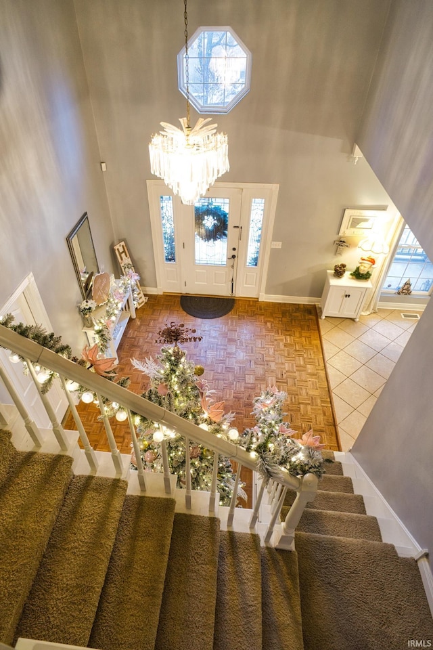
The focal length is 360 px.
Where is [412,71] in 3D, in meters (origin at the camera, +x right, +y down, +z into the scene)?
(1.75, -2.26, 3.24)

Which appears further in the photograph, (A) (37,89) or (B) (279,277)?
(B) (279,277)

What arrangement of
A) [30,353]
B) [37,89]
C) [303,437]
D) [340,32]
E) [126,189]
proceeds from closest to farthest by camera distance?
[30,353] < [303,437] < [37,89] < [340,32] < [126,189]

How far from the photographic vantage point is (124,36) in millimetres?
4402

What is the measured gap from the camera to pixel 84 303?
4.74 metres

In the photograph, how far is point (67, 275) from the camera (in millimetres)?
4355

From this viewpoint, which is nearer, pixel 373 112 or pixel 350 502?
pixel 350 502

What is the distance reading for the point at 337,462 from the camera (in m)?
4.00

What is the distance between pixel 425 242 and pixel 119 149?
4.37 m

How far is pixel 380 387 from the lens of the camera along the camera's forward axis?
201 inches

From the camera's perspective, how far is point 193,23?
4250mm

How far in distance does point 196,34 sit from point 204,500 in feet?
16.5

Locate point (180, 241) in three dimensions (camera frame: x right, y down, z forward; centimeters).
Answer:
(-60, -142, 616)

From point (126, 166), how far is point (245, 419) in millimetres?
4039

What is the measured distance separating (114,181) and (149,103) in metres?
1.25

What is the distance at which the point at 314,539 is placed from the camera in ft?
8.13

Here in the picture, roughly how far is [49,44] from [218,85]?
203 cm

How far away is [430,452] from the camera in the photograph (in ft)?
8.11

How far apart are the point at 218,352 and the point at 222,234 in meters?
1.99

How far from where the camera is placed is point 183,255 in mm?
6309

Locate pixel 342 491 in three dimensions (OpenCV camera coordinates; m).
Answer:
(1.23, 1.63, 3.57)

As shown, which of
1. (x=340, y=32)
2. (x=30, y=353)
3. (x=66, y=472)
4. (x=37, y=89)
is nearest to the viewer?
(x=30, y=353)

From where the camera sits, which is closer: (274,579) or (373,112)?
(274,579)
